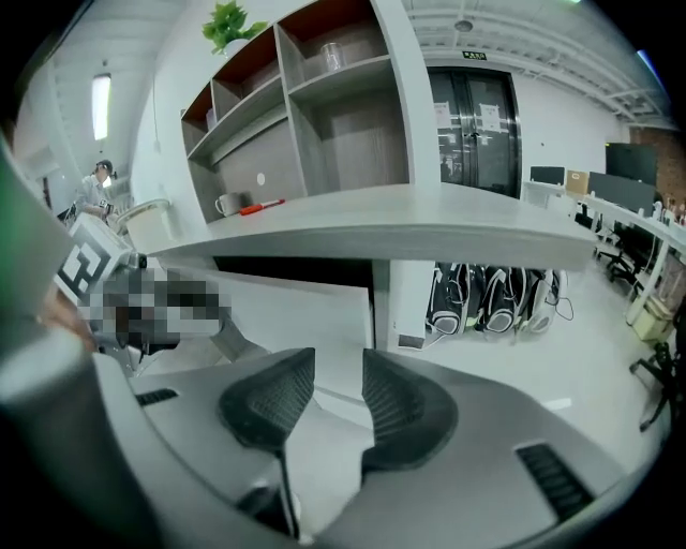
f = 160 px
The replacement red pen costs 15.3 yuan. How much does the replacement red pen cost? 15.3 yuan
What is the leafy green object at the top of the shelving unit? It is a potted plant.
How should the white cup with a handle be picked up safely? Grip it gently by the handle or around its body and keep it upright in case there is liquid inside.
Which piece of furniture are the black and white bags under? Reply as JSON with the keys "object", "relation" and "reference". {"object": "bags", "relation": "under", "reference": "desk"}
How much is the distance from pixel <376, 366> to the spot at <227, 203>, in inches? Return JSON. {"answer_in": 30.5}
